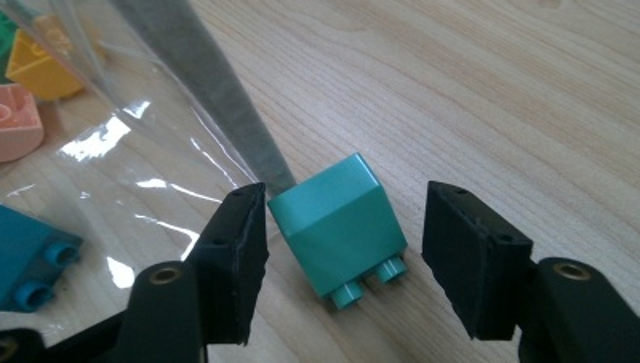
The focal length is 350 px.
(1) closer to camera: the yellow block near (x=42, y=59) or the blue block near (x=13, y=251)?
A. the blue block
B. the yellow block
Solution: A.
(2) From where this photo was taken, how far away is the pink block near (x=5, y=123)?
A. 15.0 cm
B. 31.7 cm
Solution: A.
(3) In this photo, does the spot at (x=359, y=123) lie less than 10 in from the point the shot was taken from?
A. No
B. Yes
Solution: B.
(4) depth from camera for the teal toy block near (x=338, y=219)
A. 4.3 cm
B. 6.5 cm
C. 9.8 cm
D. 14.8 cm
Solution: C.
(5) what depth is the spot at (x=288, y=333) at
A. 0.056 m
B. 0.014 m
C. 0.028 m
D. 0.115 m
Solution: D.
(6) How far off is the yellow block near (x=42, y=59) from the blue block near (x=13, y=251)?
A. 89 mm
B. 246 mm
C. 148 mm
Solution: A.
